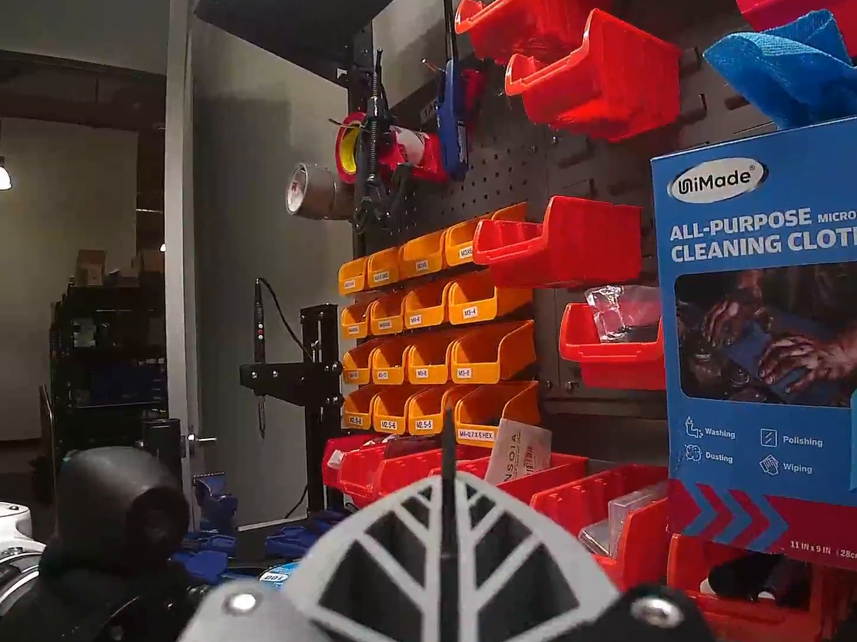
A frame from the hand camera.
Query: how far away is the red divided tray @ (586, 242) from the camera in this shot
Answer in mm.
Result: Approx. 546 millimeters.
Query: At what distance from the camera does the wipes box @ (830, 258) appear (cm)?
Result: Approx. 27.8 centimeters.
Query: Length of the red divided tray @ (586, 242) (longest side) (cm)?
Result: Approx. 17.4 centimeters.
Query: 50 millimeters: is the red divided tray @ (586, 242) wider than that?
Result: Yes.
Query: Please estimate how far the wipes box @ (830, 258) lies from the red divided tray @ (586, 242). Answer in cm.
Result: Approx. 27.9 centimeters.
